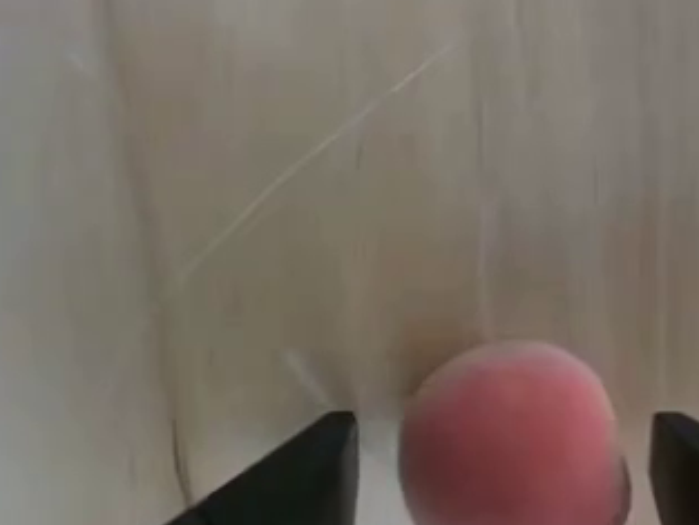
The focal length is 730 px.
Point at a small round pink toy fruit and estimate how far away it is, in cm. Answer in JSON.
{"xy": [510, 459], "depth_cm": 9.1}
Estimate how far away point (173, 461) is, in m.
0.110
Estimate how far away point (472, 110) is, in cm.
10.0
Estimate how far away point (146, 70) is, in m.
0.095
